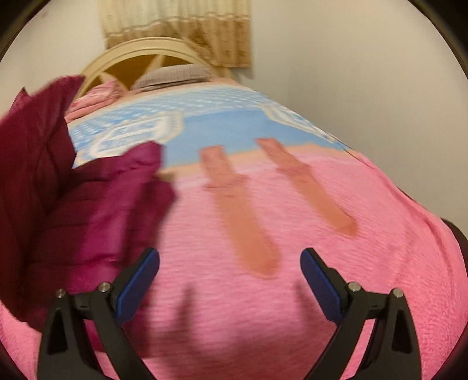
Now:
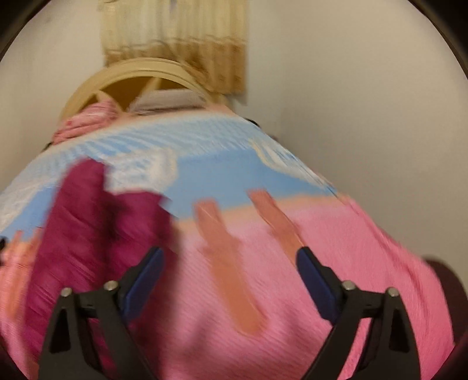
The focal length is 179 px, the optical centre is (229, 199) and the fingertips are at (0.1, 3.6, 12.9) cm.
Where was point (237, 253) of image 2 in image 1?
[244, 188]
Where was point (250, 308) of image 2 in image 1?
[260, 243]
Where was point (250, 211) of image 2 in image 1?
[259, 154]
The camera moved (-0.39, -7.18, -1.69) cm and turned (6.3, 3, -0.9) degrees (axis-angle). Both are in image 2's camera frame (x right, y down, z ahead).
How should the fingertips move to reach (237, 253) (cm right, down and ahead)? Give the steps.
In image 1: (244, 188)
Lens distortion: small
Corrected for the turn = (244, 188) rotated by (-6.3, -3, 0.9) degrees = (235, 208)
Shift in y = 208 − 253 = -45 px
Pixels from centre = 208 − 199 = 9 px
Depth = (focal length × move down − pixels from centre × move ahead) ÷ shift = (179 × (-7.18) − 9 × (-1.69)) ÷ (-45) = (-1285.22 − (-15.21)) ÷ (-45) = -1270.01 ÷ (-45) = 28.2 cm
Right of the camera ≈ 1.3 cm
Down from the camera ≈ 8.7 cm
Offset = (right, down, depth) − fingertips = (1.3, 8.7, 28.2) − (0.1, 3.6, 12.9) = (1.2, 5.1, 15.3) cm
If I closed now, would that point be between the fingertips? no
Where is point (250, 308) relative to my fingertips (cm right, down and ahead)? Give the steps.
In image 1: (260, 243)
Lens distortion: too large to triangulate
Depth by eye ≈ 20.1 cm
Right of the camera ≈ 2.8 cm
Down from the camera ≈ 14.1 cm
Offset = (right, down, depth) − fingertips = (2.8, 14.1, 20.1) − (0.1, 3.6, 12.9) = (2.7, 10.5, 7.2) cm
If I closed now, would that point be between the fingertips? no
